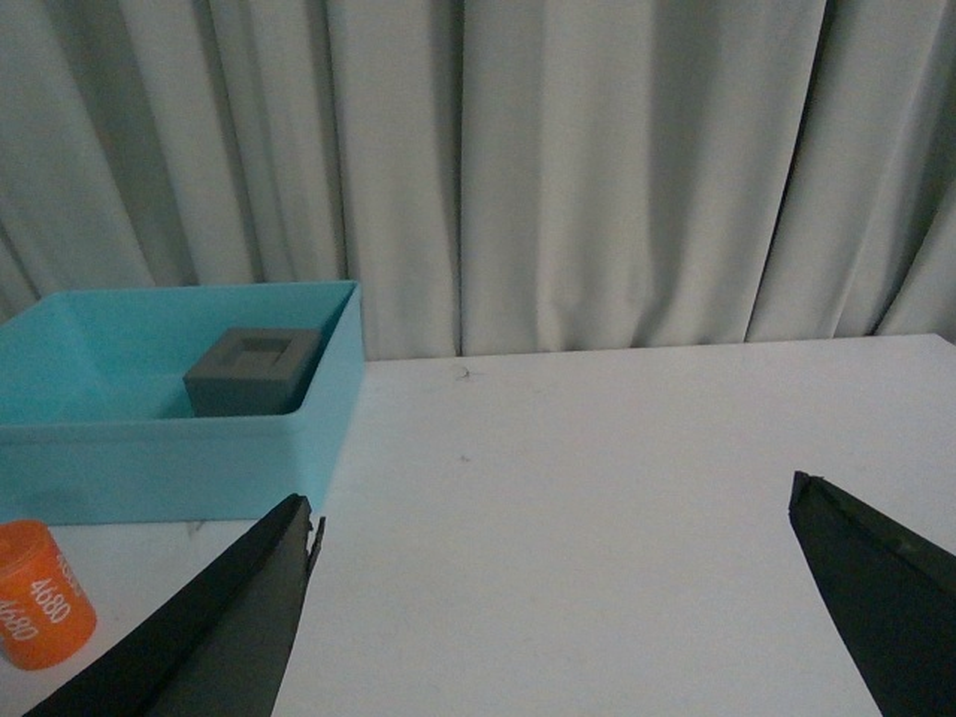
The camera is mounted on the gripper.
Gripper needs to face the orange cylinder. What's the shift across and up/down?

Move the gripper 26.2 centimetres left and 23.4 centimetres down.

State the distance between the gripper fingertips and the rectangular-recess gray cube.

The fingertips are 43.5 centimetres from the rectangular-recess gray cube.

How far should the end effector advance along its axis to be level with the orange cylinder?

Approximately 14.9 centimetres.

